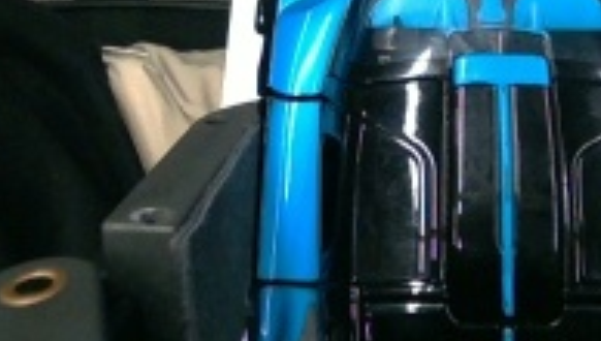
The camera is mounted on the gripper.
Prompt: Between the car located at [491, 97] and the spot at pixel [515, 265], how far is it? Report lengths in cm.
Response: 2 centimeters

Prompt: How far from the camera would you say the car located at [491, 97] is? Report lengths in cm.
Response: 8 centimeters

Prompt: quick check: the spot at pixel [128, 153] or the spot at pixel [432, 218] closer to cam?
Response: the spot at pixel [432, 218]

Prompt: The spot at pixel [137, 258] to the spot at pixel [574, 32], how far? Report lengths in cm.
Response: 6 centimeters

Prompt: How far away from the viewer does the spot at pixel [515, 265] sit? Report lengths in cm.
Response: 8 centimeters

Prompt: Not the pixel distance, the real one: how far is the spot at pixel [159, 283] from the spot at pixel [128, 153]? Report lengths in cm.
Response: 33 centimeters

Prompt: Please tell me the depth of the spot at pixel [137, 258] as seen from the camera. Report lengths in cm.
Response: 7 centimeters

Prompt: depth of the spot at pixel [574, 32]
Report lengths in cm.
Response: 8 centimeters

